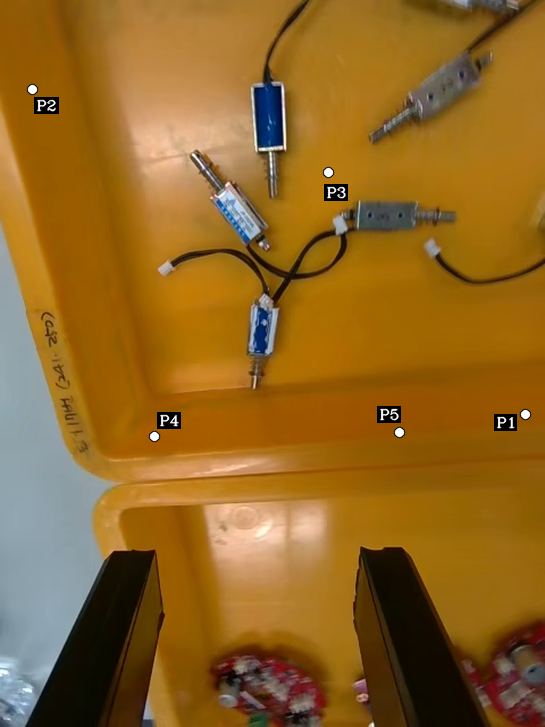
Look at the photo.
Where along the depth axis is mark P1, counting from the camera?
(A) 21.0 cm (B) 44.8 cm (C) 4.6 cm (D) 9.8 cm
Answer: A
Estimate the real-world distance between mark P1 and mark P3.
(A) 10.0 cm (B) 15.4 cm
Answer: B
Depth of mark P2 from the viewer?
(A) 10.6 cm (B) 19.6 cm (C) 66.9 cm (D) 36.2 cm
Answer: B
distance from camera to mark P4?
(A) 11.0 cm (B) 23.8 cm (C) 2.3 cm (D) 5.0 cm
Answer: B
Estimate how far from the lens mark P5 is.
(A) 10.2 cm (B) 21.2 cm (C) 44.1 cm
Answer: B
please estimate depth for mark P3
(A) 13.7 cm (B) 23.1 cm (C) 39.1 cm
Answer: B
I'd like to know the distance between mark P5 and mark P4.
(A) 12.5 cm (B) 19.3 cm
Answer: A
